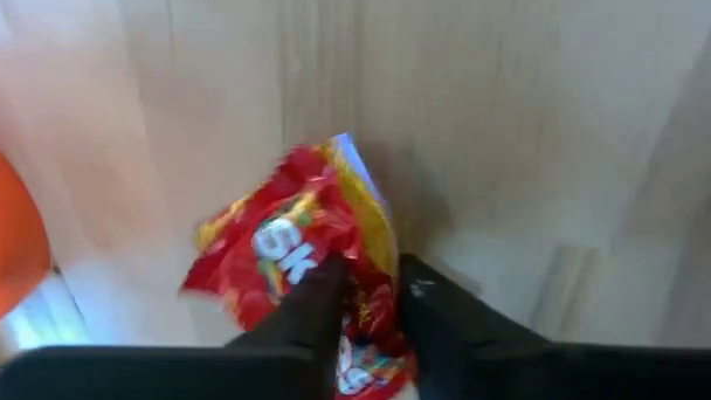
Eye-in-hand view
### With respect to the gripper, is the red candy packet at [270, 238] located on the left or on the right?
Left

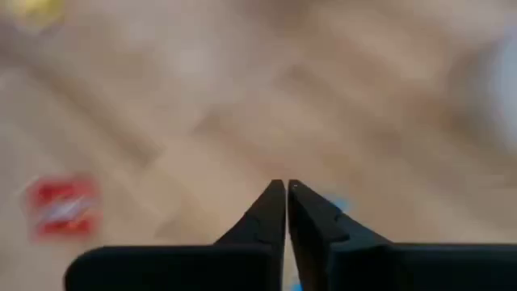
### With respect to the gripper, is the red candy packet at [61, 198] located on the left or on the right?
Left

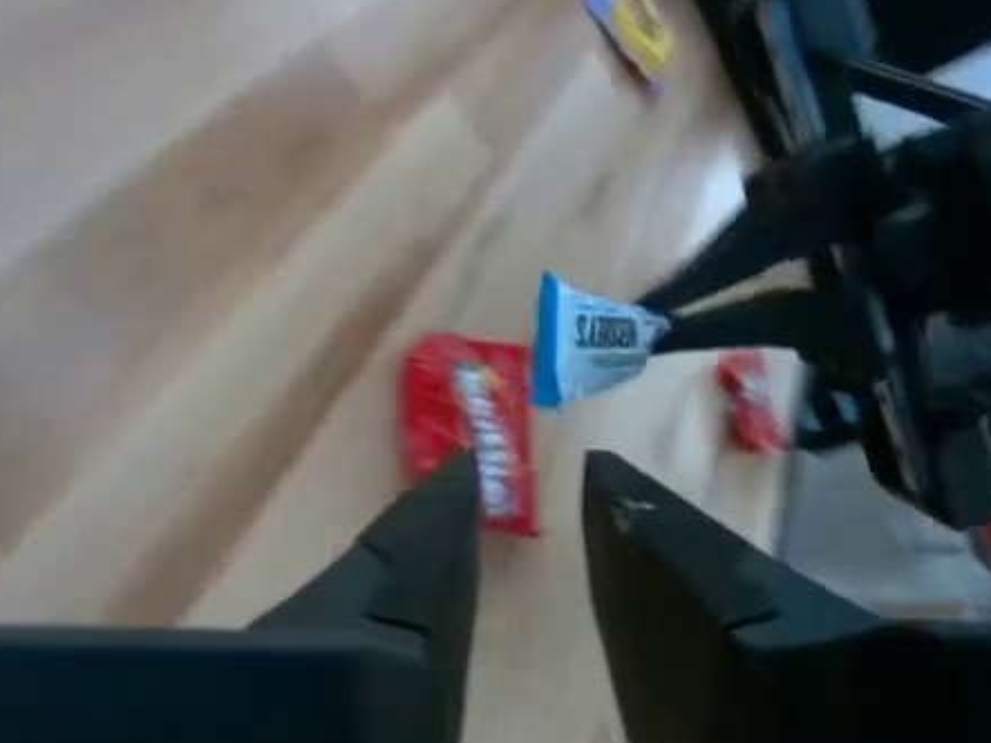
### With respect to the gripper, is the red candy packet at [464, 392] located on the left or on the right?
Left

